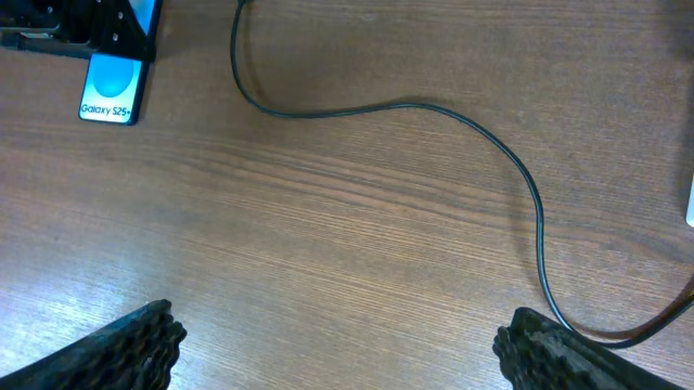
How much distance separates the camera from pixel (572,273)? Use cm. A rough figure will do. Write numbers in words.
twenty-six centimetres
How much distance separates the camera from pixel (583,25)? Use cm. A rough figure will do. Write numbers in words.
twenty-eight centimetres
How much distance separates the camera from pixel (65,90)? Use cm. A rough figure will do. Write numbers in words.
forty-one centimetres
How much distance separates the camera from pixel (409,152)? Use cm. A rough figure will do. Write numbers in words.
thirty centimetres
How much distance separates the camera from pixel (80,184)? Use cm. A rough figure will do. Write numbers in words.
thirty-nine centimetres
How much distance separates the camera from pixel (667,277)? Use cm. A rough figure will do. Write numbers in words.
twenty-five centimetres
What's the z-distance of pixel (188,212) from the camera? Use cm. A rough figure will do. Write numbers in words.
thirty-five centimetres
